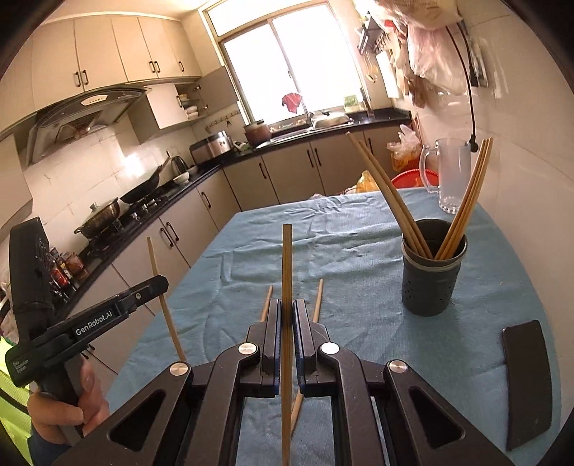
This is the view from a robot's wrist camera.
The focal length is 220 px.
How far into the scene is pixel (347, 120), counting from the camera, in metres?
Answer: Around 1.334 m.
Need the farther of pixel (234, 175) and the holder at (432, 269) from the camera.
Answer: Pixel (234, 175).
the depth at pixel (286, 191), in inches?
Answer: Around 63.5 in.
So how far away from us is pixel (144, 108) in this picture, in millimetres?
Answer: Around 1191 mm.
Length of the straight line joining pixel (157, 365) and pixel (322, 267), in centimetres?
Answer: Around 33.7 cm.
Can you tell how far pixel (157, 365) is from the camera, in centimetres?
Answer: Around 29.0 cm.
